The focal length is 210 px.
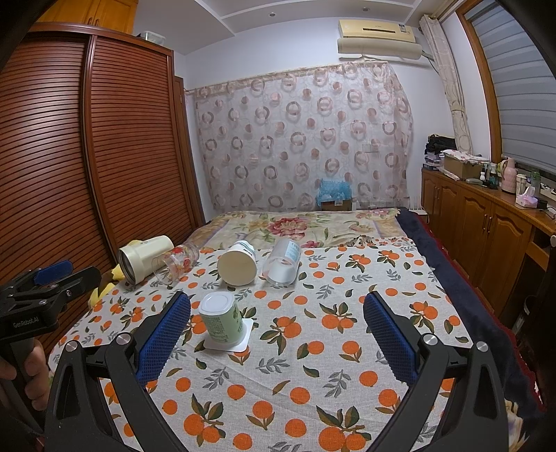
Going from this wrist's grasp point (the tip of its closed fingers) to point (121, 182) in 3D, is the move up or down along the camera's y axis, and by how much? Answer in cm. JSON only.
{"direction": "up", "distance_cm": 30.3}

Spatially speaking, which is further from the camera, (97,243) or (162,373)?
(97,243)

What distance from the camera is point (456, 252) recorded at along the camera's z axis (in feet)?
4.07

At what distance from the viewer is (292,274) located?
14.19 inches

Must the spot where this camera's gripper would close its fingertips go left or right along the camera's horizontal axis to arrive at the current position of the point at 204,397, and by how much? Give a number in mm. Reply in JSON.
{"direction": "left", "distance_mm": 82}

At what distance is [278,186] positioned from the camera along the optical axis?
7.456 feet

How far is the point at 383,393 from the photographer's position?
6.11 inches

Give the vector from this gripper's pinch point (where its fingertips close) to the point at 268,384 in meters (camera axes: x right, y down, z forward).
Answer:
(-0.010, 0.129, 0.065)

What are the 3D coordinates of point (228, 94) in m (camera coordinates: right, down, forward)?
(-0.537, -1.547, 1.956)

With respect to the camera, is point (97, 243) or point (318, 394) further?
point (97, 243)

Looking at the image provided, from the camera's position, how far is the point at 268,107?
1.95m

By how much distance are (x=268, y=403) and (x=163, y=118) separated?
1525 mm

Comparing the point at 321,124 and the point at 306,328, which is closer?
the point at 306,328

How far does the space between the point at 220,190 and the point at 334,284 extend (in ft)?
7.51

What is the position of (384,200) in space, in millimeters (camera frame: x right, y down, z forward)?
(1124, -351, 2013)

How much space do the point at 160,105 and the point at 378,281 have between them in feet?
4.95

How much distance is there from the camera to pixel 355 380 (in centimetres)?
18.1

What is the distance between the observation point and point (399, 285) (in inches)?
12.22

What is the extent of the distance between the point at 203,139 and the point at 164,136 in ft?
3.79

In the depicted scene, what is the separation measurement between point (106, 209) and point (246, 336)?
944 millimetres

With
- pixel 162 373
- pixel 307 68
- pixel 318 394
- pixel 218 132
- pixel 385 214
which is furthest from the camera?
pixel 218 132

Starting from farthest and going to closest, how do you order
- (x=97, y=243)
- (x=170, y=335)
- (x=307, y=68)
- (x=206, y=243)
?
(x=307, y=68)
(x=206, y=243)
(x=97, y=243)
(x=170, y=335)

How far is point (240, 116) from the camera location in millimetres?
2039

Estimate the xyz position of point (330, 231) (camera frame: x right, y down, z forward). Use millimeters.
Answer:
(315, -20, 1223)

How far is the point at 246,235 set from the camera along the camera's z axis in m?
1.32

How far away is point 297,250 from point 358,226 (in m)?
0.97

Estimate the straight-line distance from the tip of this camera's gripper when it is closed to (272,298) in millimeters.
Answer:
221
